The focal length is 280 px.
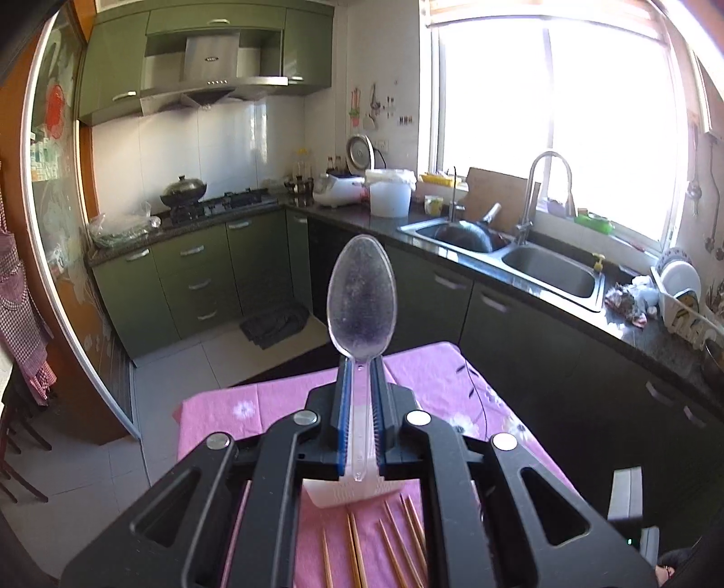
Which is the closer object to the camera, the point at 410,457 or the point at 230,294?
the point at 410,457

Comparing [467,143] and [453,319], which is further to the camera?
[467,143]

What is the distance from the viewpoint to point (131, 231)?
1.16 metres

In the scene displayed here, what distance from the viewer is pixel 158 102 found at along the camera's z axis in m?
1.02

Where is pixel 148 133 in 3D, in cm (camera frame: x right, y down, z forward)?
(-144.8, -112.5, 124.8)

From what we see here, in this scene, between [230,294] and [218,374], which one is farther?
[230,294]

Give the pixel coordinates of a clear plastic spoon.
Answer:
(362, 294)

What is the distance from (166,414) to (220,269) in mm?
923

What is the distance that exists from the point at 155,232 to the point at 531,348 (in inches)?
72.06

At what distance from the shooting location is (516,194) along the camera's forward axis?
41.65 inches

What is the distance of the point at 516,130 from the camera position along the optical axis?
3.471 ft

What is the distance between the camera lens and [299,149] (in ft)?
6.71

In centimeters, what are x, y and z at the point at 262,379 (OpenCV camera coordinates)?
(-53.9, 45.9, 143.9)

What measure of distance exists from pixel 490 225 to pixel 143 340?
206.4 cm

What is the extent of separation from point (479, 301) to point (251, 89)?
1.82 m

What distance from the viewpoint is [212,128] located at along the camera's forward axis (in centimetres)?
154.9

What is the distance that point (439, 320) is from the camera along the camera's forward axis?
3.220 ft

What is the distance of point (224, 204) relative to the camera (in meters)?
1.60
